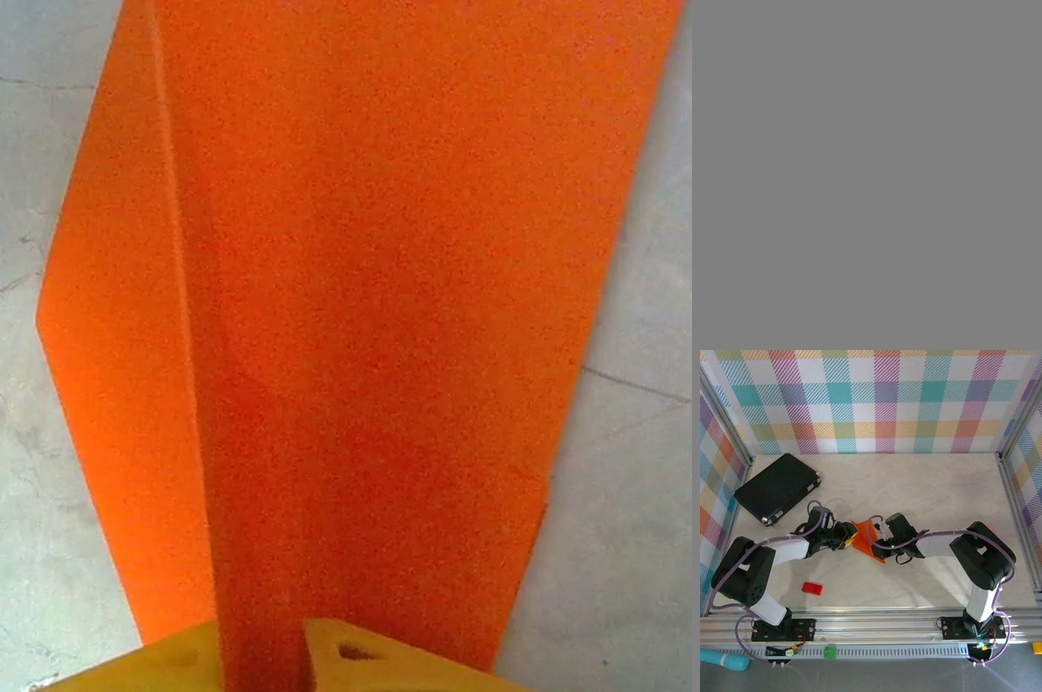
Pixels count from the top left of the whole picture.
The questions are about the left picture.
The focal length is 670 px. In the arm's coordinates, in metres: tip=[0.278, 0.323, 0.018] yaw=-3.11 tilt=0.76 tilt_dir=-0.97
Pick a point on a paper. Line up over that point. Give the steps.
Paper: pixel (384, 338)
Where the gripper would land: (268, 657)
Error right in the picture ≈ 0.018 m
Error up in the picture ≈ 0.043 m
Picture right, in the arm's axes = (cos(yaw), sin(yaw)) = (cos(-3.11), sin(-3.11)) = (-1.000, -0.032)
Picture up, in the arm's axes = (-sin(yaw), cos(yaw)) = (0.032, -1.000)
Move = error right × picture right + error up × picture up = 0.018 × (-1.000, -0.032) + 0.043 × (0.032, -1.000) = (-0.017, -0.044) m
Goal = tip + move = (0.278, 0.323) + (-0.017, -0.044) = (0.261, 0.279) m
Distance to move = √((-0.017)² + (-0.044)²) = 0.047 m
Lined up before moving (within 0.02 m)? 0.047 ≥ 0.02, so no
